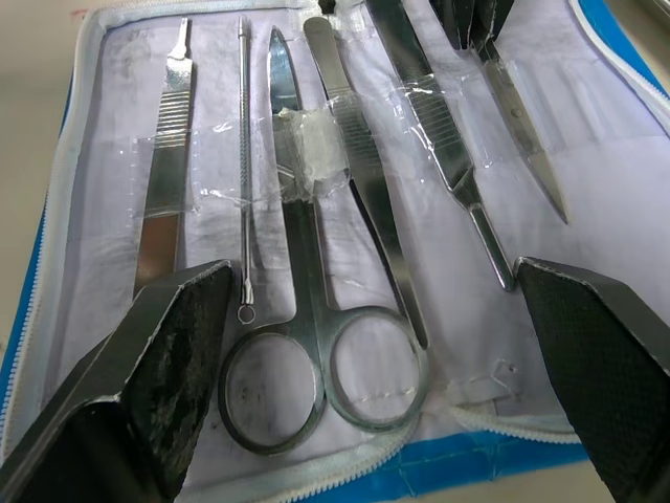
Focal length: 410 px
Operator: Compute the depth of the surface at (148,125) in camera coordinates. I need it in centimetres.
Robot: 12.7
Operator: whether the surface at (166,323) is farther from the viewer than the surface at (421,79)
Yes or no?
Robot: no
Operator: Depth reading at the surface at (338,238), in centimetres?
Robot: 10.9
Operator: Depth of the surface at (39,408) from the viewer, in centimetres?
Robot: 8.5
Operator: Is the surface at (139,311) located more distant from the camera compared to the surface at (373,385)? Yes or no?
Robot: no
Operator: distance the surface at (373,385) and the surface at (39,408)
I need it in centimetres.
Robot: 7.1
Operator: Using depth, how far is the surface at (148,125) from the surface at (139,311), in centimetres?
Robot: 8.2
